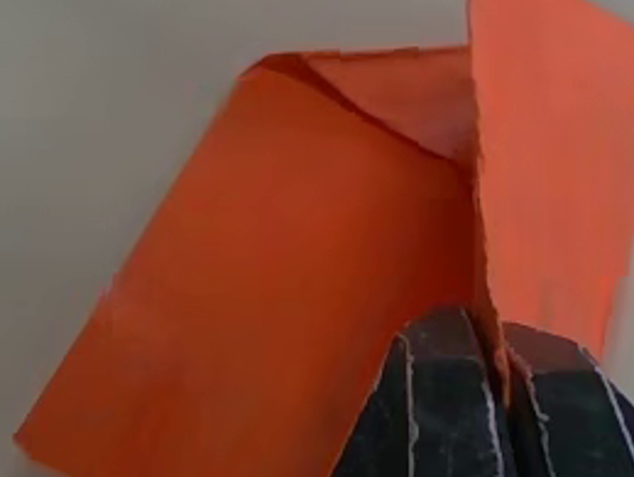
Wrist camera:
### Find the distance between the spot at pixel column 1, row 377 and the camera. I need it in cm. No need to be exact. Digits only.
11

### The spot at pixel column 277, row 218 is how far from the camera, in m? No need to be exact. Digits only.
0.13

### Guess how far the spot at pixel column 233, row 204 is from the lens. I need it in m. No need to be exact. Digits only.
0.13

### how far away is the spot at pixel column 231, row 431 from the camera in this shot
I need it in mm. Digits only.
116

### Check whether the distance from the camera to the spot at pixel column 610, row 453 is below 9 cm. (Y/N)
Y

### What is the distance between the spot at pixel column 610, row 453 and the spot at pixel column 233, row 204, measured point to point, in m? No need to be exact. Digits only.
0.07

